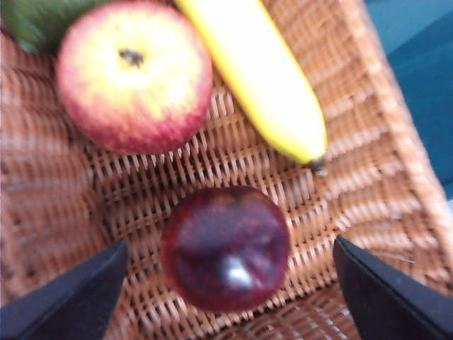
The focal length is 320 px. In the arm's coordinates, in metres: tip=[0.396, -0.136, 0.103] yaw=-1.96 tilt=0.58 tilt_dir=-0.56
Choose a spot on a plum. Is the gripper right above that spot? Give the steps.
Plum: at (226, 248)
Going straight down, the gripper lands at: (232, 247)
Gap right in the image ≈ -0.003 m
Gap up in the image ≈ 0.000 m
Image right, in the arm's axes = (cos(yaw), sin(yaw)) = (cos(-1.96), sin(-1.96)) = (-0.379, -0.925)
Image up, in the arm's axes = (-sin(yaw), cos(yaw)) = (0.925, -0.379)
Move = gap right × image right + gap up × image up = -0.003 × (-0.379, -0.925) + 0.000 × (0.925, -0.379) = (0.001, 0.003) m
New position = tip + move = (0.396, -0.136) + (0.001, 0.003) = (0.397, -0.133) m
Length of the move = √(0.001² + 0.003²) = 0.003 m
Lined up (within 0.02 m)? 0.003 < 0.02, so yes
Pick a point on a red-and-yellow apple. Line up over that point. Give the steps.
Red-and-yellow apple: at (135, 74)
Going straight down, the gripper lands at: (232, 247)
Gap right in the image ≈ -0.040 m
Gap up in the image ≈ 0.069 m
Image right, in the arm's axes = (cos(yaw), sin(yaw)) = (cos(-1.96), sin(-1.96)) = (-0.379, -0.925)
Image up, in the arm's axes = (-sin(yaw), cos(yaw)) = (0.925, -0.379)
Move = gap right × image right + gap up × image up = -0.040 × (-0.379, -0.925) + 0.069 × (0.925, -0.379) = (0.079, 0.011) m
New position = tip + move = (0.396, -0.136) + (0.079, 0.011) = (0.475, -0.125) m
Length of the move = √(0.079² + 0.011²) = 0.080 m
Lined up before the move (within 0.02 m)? 0.080 ≥ 0.02, so no
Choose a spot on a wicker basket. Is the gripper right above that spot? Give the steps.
Wicker basket: at (397, 177)
Going straight down, the gripper lands at: (232, 247)
Gap right in the image ≈ 0.085 m
Gap up in the image ≈ 0.034 m
Image right, in the arm's axes = (cos(yaw), sin(yaw)) = (cos(-1.96), sin(-1.96)) = (-0.379, -0.925)
Image up, in the arm's axes = (-sin(yaw), cos(yaw)) = (0.925, -0.379)
Move = gap right × image right + gap up × image up = 0.085 × (-0.379, -0.925) + 0.034 × (0.925, -0.379) = (-0.001, -0.092) m
New position = tip + move = (0.396, -0.136) + (-0.001, -0.092) = (0.395, -0.228) m
Length of the move = √((-0.001)² + (-0.092)²) = 0.092 m
Lined up (within 0.02 m)? 0.092 ≥ 0.02, so no
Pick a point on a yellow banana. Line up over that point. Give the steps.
Yellow banana: at (255, 78)
Going straight down, the gripper lands at: (232, 247)
Gap right in the image ≈ 0.014 m
Gap up in the image ≈ 0.086 m
Image right, in the arm's axes = (cos(yaw), sin(yaw)) = (cos(-1.96), sin(-1.96)) = (-0.379, -0.925)
Image up, in the arm's axes = (-sin(yaw), cos(yaw)) = (0.925, -0.379)
Move = gap right × image right + gap up × image up = 0.014 × (-0.379, -0.925) + 0.086 × (0.925, -0.379) = (0.074, -0.046) m
New position = tip + move = (0.396, -0.136) + (0.074, -0.046) = (0.470, -0.182) m
Length of the move = √(0.074² + (-0.046)²) = 0.087 m
Lined up before the move (within 0.02 m)? 0.087 ≥ 0.02, so no
